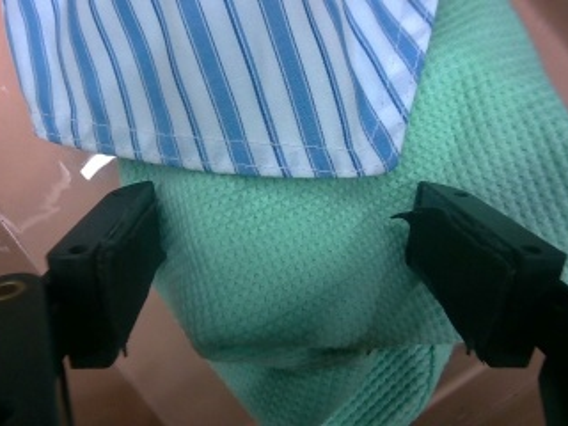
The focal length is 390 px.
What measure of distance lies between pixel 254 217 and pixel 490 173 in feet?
0.19

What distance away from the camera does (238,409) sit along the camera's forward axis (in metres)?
0.13

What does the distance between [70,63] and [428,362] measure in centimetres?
12.4

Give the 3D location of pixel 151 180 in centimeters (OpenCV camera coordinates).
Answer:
(-3.5, -0.9, 9.8)

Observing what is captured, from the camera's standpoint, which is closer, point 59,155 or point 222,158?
point 222,158

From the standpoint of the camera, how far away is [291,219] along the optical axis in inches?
4.01

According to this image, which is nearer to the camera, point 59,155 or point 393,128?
point 393,128

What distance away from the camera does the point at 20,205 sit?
0.13 metres

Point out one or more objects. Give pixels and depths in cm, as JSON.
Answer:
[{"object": "green cloth", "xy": [483, 114], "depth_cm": 9.6}]

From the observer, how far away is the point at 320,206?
9.9 cm

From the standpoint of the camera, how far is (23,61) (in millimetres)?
100

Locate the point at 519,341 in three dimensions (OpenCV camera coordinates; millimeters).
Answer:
(43, 24, 73)

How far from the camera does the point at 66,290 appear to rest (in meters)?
0.07

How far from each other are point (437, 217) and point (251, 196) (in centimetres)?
4.4

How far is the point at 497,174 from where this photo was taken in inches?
3.75

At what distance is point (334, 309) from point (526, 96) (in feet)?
0.23

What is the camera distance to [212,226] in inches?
3.68

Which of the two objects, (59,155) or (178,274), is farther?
(59,155)
